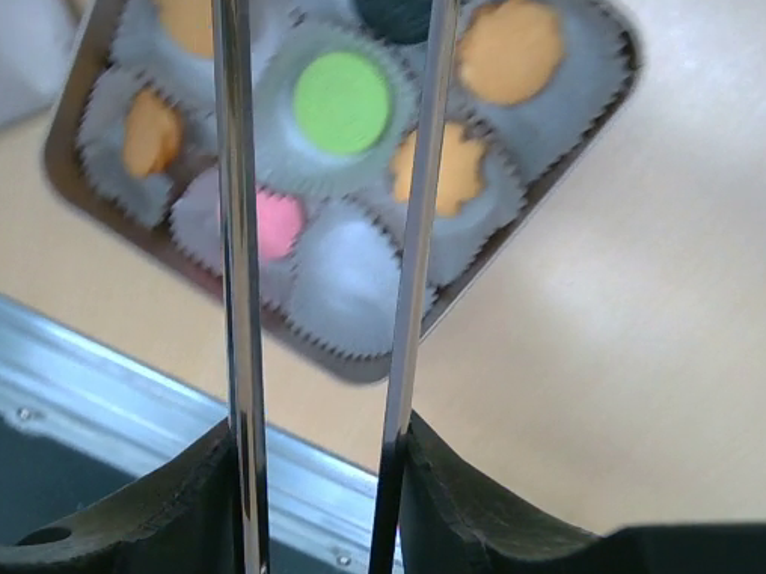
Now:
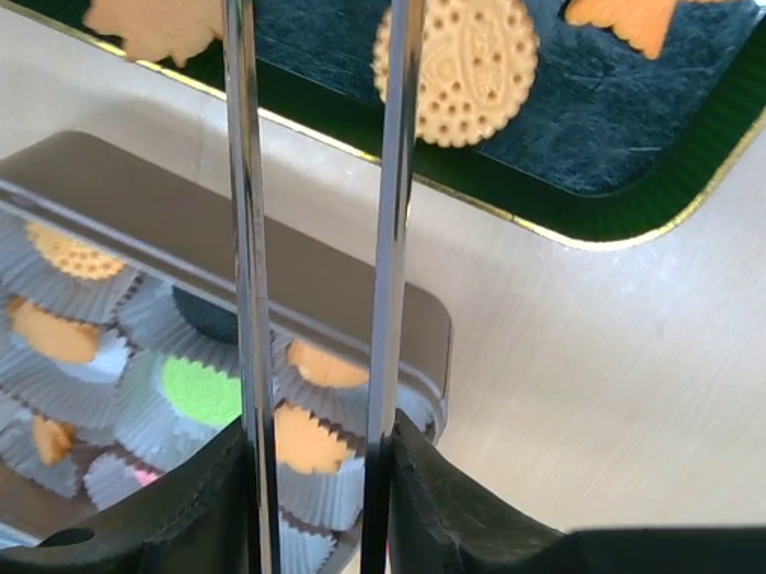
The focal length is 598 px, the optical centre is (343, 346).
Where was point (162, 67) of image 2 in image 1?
out of view
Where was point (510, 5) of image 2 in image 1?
out of view
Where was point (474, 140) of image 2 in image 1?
out of view
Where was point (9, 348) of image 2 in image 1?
[137, 29]
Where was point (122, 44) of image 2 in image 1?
out of view
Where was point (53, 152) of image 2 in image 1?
out of view
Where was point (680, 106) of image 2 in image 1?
out of view
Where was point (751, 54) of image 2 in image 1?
out of view
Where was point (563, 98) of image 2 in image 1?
out of view
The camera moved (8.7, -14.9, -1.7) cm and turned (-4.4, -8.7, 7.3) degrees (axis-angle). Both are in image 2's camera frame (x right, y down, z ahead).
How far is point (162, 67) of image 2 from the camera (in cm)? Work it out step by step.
Match in image 1: out of view, so can't triangulate
Depth by eye ≈ 17.7 cm
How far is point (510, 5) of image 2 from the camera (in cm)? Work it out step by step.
Match in image 1: out of view, so can't triangulate
Depth by eye ≈ 16.3 cm
